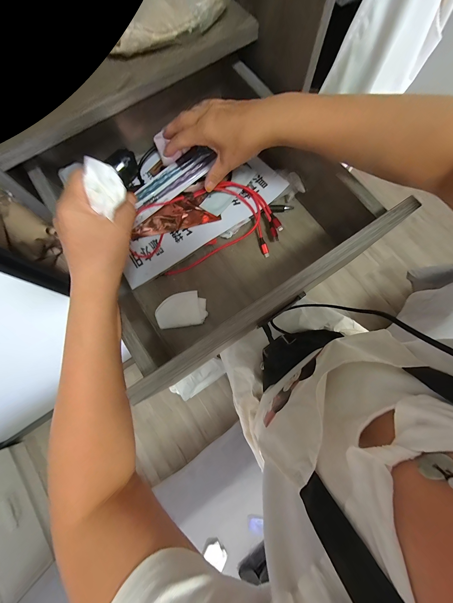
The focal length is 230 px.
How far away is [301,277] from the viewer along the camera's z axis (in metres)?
0.236

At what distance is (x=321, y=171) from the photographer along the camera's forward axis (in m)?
0.307

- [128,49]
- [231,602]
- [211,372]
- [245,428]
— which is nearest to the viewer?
[231,602]

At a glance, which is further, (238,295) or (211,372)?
(211,372)

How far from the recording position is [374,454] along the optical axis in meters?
0.168

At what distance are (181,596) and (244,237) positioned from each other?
0.375 meters

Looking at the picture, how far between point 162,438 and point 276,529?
3.083 feet

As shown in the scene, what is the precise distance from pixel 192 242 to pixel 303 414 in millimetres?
283

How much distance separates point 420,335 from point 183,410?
0.986 meters

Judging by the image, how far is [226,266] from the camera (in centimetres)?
36.3

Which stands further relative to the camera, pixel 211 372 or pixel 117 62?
pixel 211 372

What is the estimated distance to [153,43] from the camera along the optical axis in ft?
0.888

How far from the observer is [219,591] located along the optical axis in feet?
0.503

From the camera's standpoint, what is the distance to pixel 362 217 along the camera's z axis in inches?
11.66

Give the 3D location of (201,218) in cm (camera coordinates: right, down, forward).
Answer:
(-4.0, -13.4, 36.6)

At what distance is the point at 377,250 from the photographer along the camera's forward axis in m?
1.163

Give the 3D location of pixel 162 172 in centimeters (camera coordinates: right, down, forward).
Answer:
(-10.2, -20.5, 36.2)

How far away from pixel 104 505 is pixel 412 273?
1165 mm

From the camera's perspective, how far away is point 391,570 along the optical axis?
0.418 feet

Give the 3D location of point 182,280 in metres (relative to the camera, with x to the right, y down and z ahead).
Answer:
(-0.070, -0.033, 0.359)

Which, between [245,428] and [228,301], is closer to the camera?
[228,301]

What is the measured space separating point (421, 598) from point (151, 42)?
0.518m

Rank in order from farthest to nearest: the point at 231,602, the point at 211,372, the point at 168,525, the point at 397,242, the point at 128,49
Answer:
the point at 397,242
the point at 211,372
the point at 128,49
the point at 168,525
the point at 231,602
